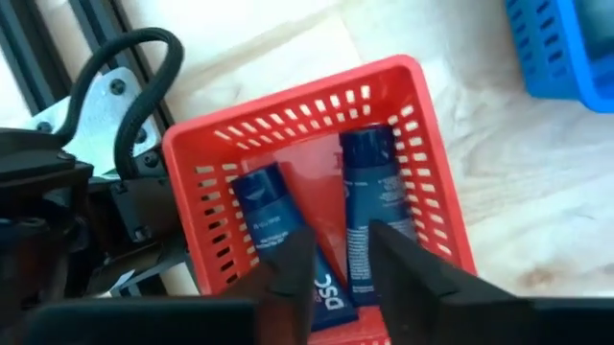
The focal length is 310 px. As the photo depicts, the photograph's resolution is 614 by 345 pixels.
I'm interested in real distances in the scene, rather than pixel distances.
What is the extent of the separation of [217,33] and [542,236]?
225 mm

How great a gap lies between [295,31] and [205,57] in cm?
6.0

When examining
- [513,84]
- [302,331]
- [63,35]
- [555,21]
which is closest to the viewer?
[302,331]

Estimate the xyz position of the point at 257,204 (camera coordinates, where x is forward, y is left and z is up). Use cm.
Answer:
(16.4, 2.7, -1.5)

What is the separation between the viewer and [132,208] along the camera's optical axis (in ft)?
0.398

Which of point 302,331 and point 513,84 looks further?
point 513,84

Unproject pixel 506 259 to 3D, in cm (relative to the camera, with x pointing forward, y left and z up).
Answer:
(17.6, -11.2, -4.7)

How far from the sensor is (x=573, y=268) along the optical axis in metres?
0.170

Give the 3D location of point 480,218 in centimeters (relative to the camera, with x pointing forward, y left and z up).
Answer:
(17.6, -9.7, -2.4)

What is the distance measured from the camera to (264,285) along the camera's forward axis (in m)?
0.063

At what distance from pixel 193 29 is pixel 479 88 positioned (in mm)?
175

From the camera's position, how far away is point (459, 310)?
5.1 centimetres

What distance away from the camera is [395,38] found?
0.175 m

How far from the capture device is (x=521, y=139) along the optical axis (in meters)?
0.168

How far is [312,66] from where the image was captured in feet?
0.607

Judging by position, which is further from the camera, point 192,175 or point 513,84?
point 513,84

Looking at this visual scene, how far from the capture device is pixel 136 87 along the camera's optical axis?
0.190m

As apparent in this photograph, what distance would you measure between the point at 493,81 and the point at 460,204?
0.229 ft

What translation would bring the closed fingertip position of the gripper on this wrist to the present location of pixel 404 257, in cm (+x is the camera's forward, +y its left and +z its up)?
(-3.4, -1.3, -0.1)

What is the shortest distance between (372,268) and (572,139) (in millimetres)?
146

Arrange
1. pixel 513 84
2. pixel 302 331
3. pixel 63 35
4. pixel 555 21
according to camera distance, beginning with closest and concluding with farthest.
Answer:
pixel 302 331
pixel 555 21
pixel 513 84
pixel 63 35

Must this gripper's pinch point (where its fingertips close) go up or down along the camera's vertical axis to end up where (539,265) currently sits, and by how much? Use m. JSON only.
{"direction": "down", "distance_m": 0.031}

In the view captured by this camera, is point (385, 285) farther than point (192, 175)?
No

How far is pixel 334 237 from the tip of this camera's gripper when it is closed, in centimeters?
7.4

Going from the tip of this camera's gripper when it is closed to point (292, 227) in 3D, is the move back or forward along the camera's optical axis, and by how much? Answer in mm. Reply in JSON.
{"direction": "forward", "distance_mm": 54}

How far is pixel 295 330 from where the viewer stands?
0.220 ft

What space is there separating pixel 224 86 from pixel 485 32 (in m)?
0.154
